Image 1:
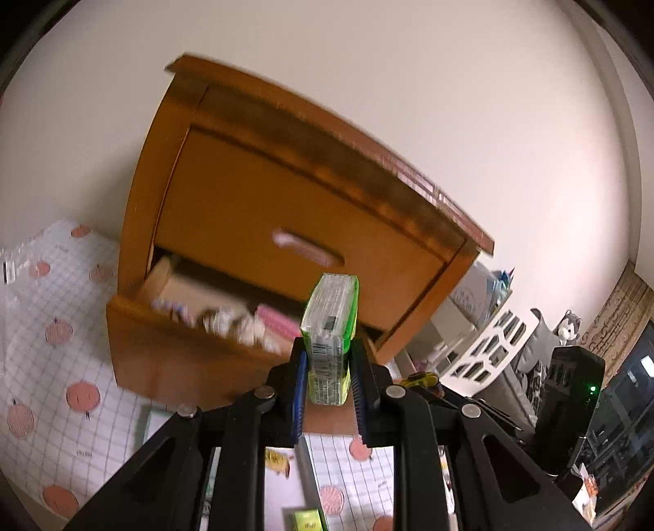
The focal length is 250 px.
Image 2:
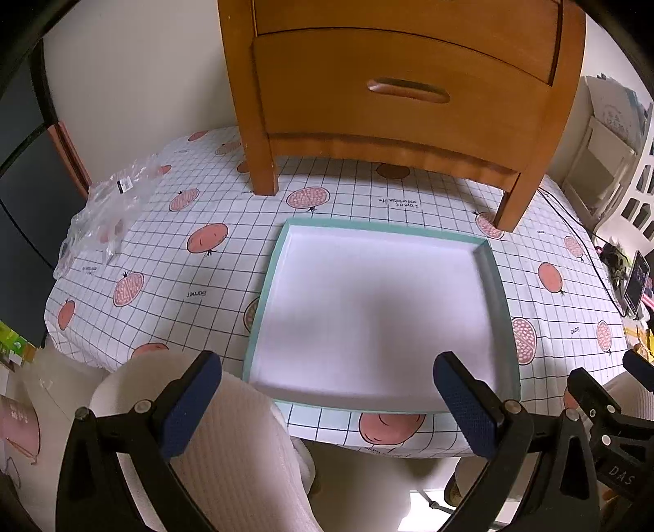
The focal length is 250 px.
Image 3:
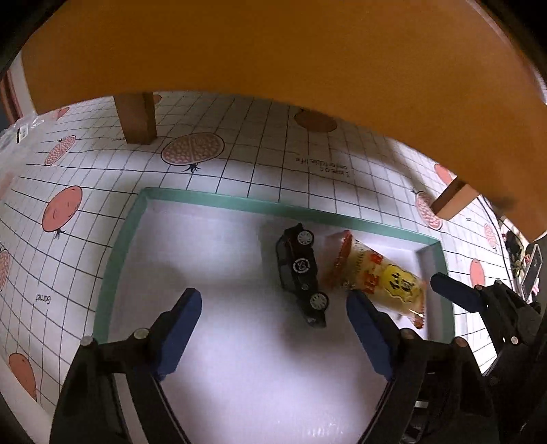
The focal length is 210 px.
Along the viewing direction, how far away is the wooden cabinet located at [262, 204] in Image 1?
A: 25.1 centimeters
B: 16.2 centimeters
A

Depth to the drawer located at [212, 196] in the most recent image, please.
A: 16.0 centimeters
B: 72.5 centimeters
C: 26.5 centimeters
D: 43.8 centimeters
A

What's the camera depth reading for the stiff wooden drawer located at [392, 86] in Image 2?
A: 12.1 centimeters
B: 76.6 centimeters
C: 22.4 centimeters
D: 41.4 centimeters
C

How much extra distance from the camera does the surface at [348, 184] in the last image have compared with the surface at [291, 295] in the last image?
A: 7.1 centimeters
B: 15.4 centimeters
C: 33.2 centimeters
A

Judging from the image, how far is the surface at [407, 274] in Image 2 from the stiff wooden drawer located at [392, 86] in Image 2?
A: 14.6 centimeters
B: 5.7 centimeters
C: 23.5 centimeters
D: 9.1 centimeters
C

